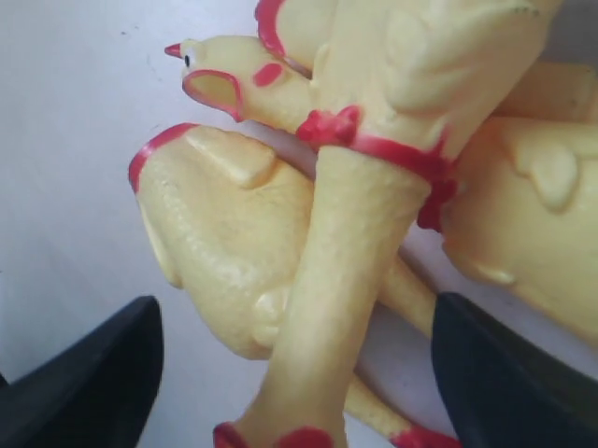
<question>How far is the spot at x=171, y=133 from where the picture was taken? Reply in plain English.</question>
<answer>The distance from the camera to the spot at x=171, y=133 is 229 mm.</answer>
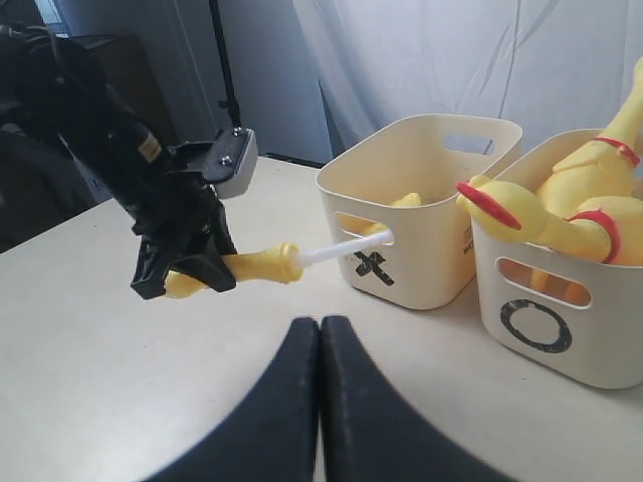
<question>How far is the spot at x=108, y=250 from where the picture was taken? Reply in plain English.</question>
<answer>The distance from the camera to the spot at x=108, y=250 is 828 mm.</answer>
